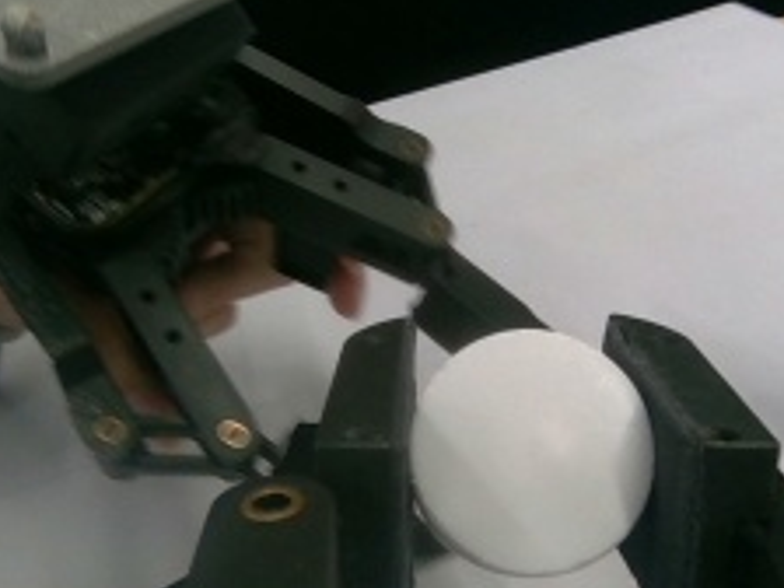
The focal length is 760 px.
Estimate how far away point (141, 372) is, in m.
0.157
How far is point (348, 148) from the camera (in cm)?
18.3
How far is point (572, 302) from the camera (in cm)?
31.2
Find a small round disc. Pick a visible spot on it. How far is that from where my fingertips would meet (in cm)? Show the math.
Where the fingertips would meet: at (503, 383), depth ~ 11.2 cm
Small round disc: at (533, 460), depth ~ 8.4 cm
Forward = object depth - fingertip depth = 8.4 - 11.2 = -2.8 cm
Right of the fingertips ~ 0.1 cm
Down from the fingertips ~ 0.7 cm
Straight-line distance = sqrt(forward**2 + right**2 + down**2) = sqrt((-2.8)**2 + 0.1**2 + 0.7**2) = 2.9 cm
